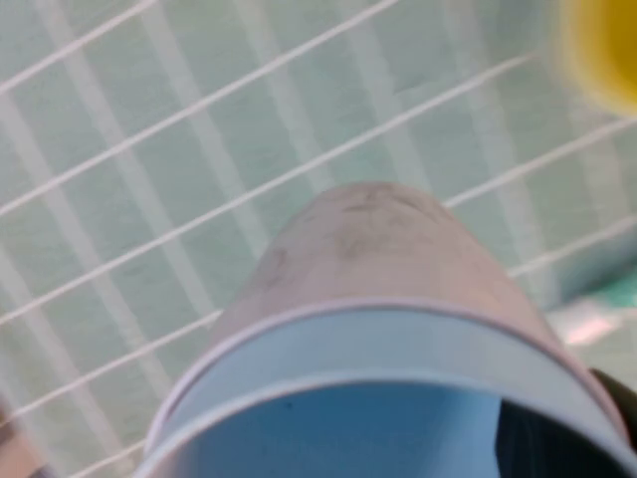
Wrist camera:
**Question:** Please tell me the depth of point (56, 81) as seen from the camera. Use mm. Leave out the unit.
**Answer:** 288

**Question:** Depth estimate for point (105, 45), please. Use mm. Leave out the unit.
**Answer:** 283

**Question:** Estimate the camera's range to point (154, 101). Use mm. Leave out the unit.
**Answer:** 289

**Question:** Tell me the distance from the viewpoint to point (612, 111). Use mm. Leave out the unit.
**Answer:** 288

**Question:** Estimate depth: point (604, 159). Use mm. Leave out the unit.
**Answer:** 295

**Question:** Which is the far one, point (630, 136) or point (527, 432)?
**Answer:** point (630, 136)

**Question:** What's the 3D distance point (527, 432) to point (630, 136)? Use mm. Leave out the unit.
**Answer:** 242

